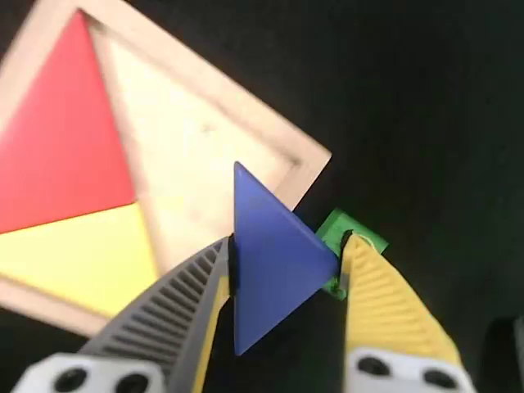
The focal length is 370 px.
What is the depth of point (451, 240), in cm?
21.2
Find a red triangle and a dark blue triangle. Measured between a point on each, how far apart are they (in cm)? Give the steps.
Red triangle: at (57, 139), depth ≈ 13.5 cm
Dark blue triangle: at (274, 262), depth ≈ 12.1 cm
Difference across the image ≈ 8.8 cm
Depth difference = 13.5 − 12.1 = 1.4 cm
Straight-line distance = √(difference across the image² + depth difference²) = √(8.8² + 1.4²) = 8.9 cm
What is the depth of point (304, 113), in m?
0.166
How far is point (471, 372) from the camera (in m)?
0.255
